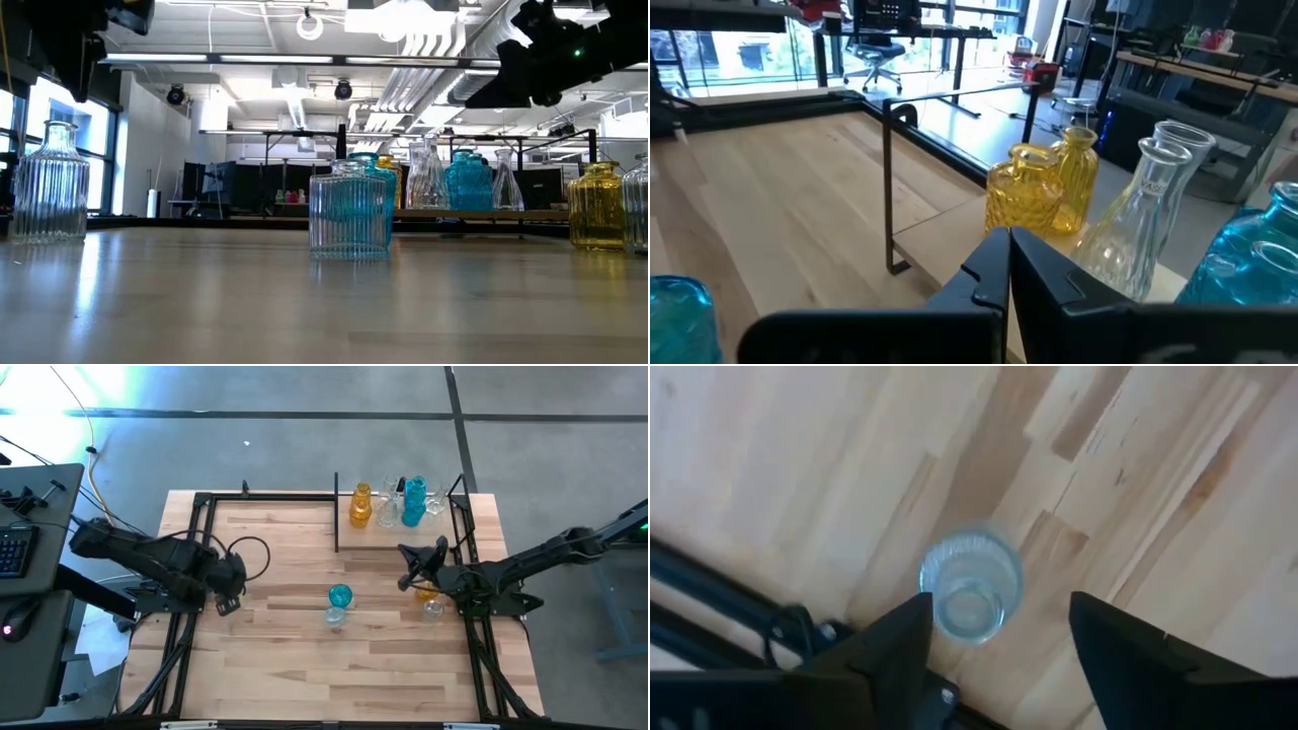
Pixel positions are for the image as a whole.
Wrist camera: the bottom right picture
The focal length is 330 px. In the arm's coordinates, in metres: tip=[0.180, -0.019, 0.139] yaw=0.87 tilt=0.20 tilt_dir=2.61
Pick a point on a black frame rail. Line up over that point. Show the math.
Black frame rail: at (710, 584)
Going straight down, the gripper lands at: (996, 546)
Gap right in the picture ≈ -0.227 m
Gap up in the picture ≈ -0.028 m
Picture right, in the arm's axes = (cos(yaw), sin(yaw)) = (cos(0.87), sin(0.87)) = (0.645, 0.764)
Picture up, in the arm's axes = (-sin(yaw), cos(yaw)) = (-0.764, 0.645)
Move = gap right × picture right + gap up × picture up = -0.227 × (0.645, 0.764) + (-0.028) × (-0.764, 0.645) = (-0.125, -0.191) m
Target = tip + move = (0.180, -0.019) + (-0.125, -0.191) = (0.055, -0.210) m
Length of the move = √((-0.125)² + (-0.191)²) = 0.228 m
Lined up before the move (within 0.02 m)? 0.228 ≥ 0.02, so no
